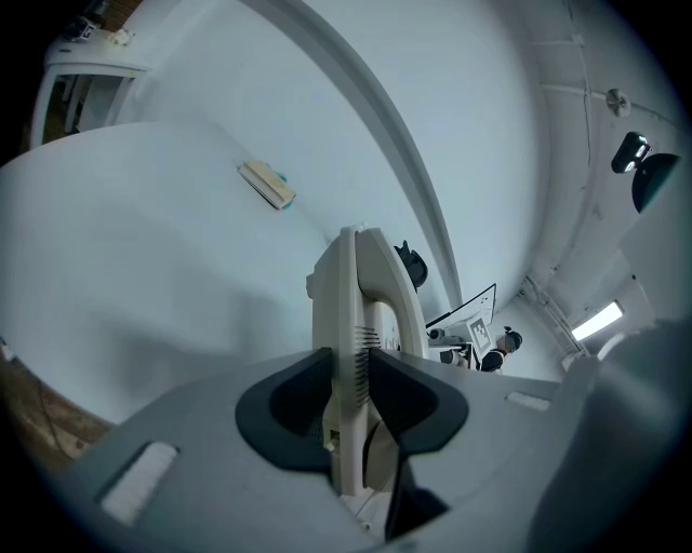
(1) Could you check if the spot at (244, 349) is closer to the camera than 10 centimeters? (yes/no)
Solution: No.
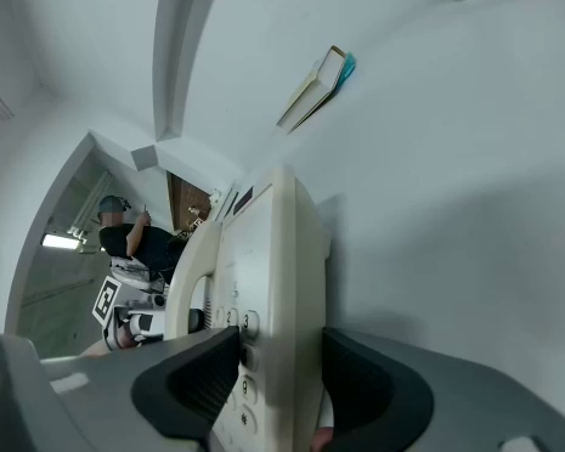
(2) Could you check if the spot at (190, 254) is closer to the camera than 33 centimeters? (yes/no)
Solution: Yes.
